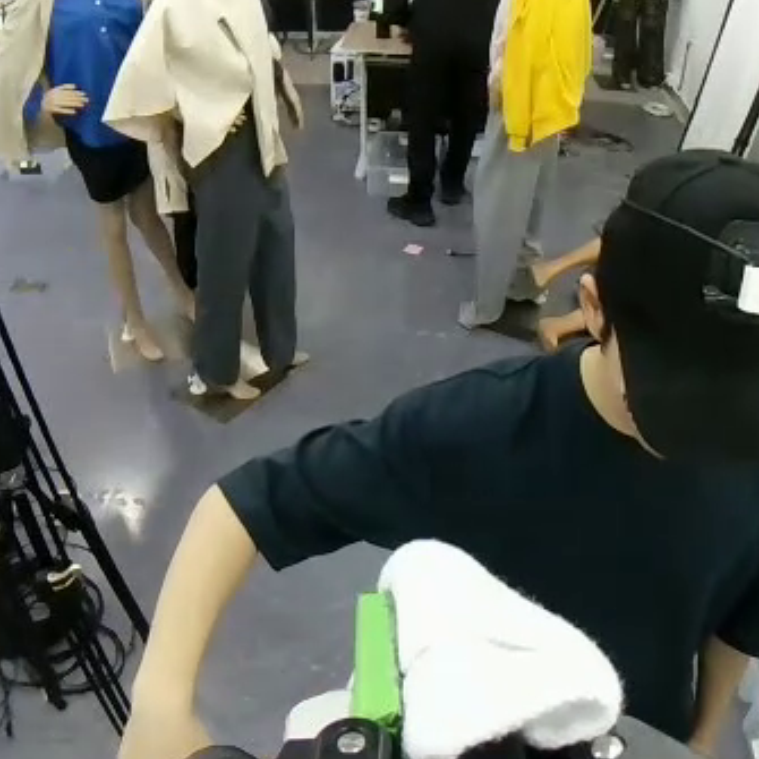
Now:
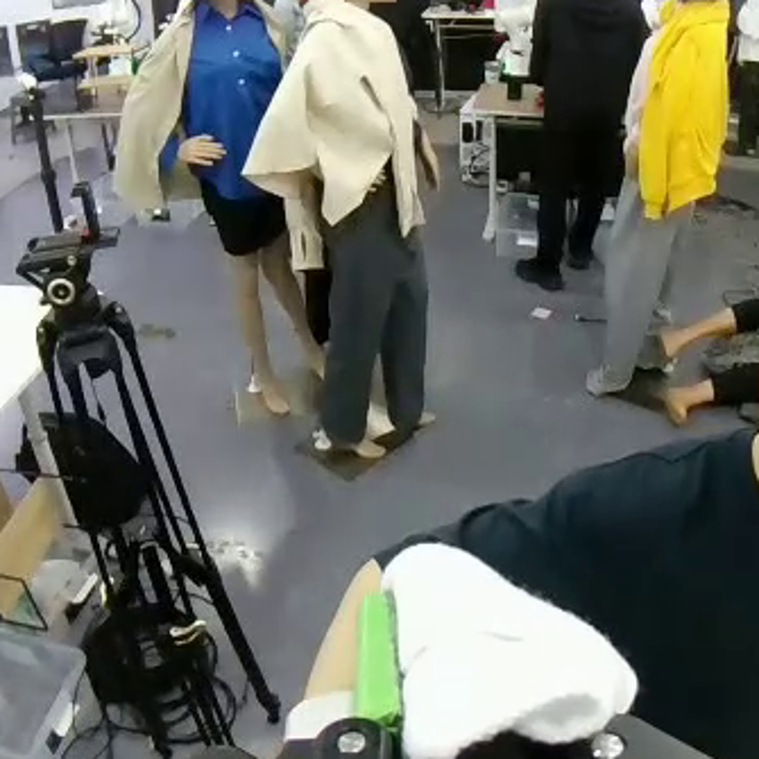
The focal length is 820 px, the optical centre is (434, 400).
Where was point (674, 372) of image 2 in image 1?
[546, 303]
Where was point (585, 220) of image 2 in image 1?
[455, 156]
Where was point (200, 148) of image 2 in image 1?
[63, 97]
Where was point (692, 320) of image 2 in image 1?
[562, 251]
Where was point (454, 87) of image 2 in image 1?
[327, 28]
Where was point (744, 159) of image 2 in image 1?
[618, 93]
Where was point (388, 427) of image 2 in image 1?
[262, 367]
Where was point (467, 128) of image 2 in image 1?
[338, 67]
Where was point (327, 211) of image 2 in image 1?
[188, 154]
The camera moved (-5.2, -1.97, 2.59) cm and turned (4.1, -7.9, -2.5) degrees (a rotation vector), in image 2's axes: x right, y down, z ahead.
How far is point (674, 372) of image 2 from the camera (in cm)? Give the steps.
Same point in image 1: (546, 303)
Lens distortion: small
With the camera's turn undone = (546, 303) rotated by (-4.1, 7.9, 2.5) degrees = (666, 368)
Parallax in x = 666 - 674 = -8 px, too small to triangulate
Depth ≈ 330.4 cm
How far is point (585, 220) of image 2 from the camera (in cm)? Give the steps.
Same point in image 1: (455, 156)
Lens distortion: too large to triangulate
Depth ≈ 406.3 cm
